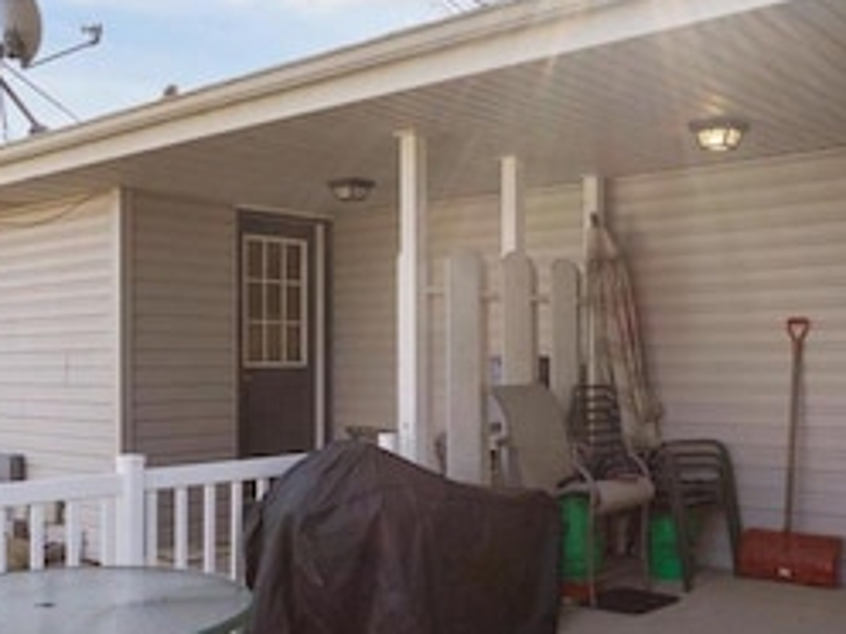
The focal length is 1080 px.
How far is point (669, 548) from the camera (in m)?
5.418
